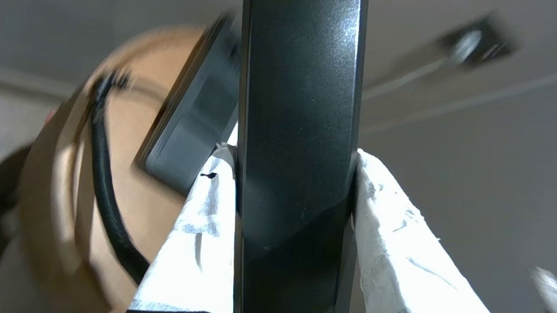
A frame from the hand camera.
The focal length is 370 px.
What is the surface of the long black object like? smooth and glossy, with small specks
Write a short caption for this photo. A gripper with white-covered fingers holds a long black object above a blurry round tan surface.
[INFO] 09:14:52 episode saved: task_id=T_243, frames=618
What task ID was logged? T_243
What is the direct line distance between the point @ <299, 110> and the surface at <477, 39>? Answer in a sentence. The segment joining the point @ <299, 110> and the surface at <477, 39> has a length of 73.0 cm.
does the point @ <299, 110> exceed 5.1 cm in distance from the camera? Yes
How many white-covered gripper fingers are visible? There are two white-covered gripper fingers.
